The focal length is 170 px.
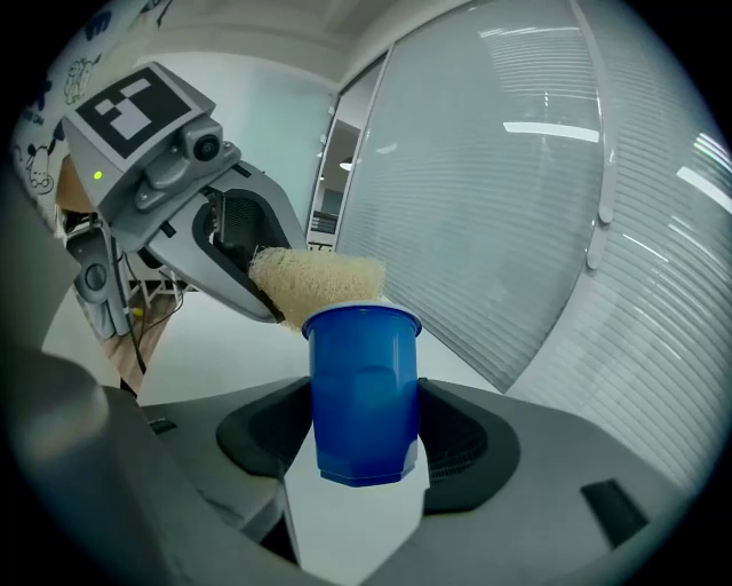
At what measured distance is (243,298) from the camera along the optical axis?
90mm

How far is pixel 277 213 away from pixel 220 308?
1.060 feet

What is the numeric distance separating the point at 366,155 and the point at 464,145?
0.586 meters

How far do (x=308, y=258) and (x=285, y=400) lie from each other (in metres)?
0.071

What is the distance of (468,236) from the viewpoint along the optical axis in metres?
0.408

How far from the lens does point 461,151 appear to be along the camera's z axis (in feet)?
1.277

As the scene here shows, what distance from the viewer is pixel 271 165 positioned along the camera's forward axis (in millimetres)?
1292

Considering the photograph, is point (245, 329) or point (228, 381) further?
point (245, 329)

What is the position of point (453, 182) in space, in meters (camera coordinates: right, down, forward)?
(0.263, -0.324, 0.427)

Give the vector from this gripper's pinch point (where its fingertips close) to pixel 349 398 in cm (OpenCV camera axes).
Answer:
(0.1, -0.9, -4.2)

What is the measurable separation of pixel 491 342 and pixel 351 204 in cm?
91.3

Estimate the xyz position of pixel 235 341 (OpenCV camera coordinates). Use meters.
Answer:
(-0.220, 0.084, 0.247)

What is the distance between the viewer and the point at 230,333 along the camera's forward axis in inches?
10.17

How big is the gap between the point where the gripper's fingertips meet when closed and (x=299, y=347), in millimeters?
214

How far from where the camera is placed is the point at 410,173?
56.0 centimetres

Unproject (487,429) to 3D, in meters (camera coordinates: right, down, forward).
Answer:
(0.036, 0.041, 0.036)

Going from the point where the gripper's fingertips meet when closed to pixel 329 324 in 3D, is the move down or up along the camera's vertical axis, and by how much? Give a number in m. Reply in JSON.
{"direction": "up", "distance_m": 0.038}

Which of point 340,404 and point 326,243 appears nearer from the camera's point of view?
point 340,404

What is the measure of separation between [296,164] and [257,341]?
6.011ft

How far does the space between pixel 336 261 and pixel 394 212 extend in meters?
0.638

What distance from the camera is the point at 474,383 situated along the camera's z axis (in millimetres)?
292

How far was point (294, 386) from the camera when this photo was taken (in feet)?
0.240

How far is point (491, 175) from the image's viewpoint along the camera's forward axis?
13.22 inches

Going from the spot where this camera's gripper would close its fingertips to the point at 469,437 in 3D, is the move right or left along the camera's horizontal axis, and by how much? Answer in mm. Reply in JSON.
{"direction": "right", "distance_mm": 42}

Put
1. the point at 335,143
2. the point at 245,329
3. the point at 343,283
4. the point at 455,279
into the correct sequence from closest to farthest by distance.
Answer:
1. the point at 343,283
2. the point at 245,329
3. the point at 455,279
4. the point at 335,143

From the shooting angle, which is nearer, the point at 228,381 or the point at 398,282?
the point at 228,381

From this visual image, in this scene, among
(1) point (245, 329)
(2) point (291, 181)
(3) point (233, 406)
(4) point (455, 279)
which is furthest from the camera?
(2) point (291, 181)
